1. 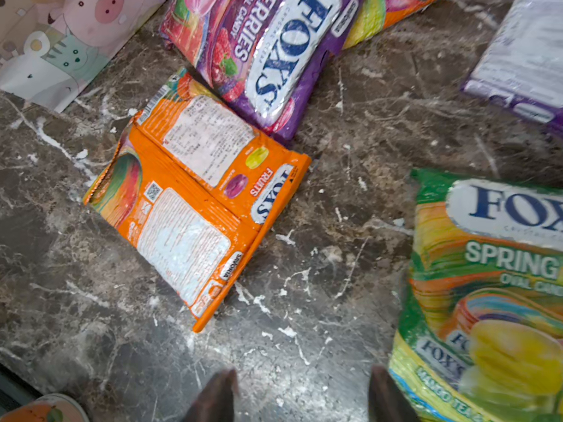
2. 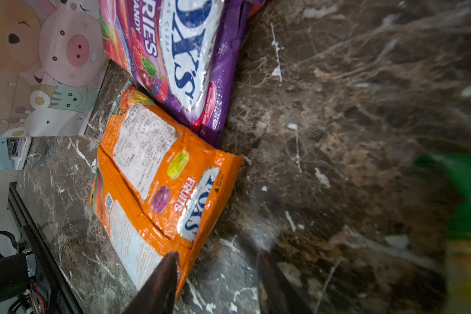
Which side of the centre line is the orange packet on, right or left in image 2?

Left

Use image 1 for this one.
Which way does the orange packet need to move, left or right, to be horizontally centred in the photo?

Right

